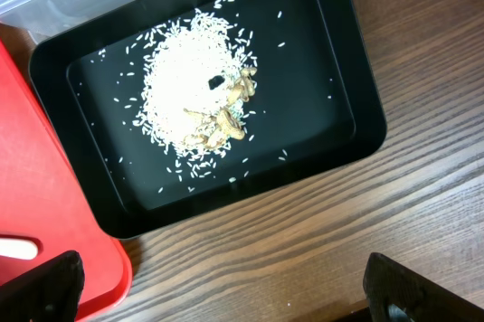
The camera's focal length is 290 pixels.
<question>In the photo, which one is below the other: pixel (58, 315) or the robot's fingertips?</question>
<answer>Pixel (58, 315) appears below the robot's fingertips in the photo.</answer>
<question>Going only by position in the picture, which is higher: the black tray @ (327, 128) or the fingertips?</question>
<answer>The black tray @ (327, 128) is higher in the picture.</answer>
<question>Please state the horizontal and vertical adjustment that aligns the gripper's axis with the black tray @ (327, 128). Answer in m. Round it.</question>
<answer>The gripper should go 0.10 m to the right and 0.02 m down.</answer>
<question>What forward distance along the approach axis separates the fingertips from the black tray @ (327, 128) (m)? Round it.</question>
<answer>Approx. 0.20 m.</answer>
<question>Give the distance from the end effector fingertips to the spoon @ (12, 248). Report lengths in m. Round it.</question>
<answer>It's 0.32 m.</answer>
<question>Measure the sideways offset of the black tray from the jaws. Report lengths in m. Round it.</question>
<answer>0.10 m to the right or so.</answer>
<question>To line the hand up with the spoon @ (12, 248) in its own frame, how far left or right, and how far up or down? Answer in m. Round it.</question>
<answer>The alignment correction needed for the spoon @ (12, 248) in the gripper's own frame is 0.23 m to the left and 0.15 m down.</answer>
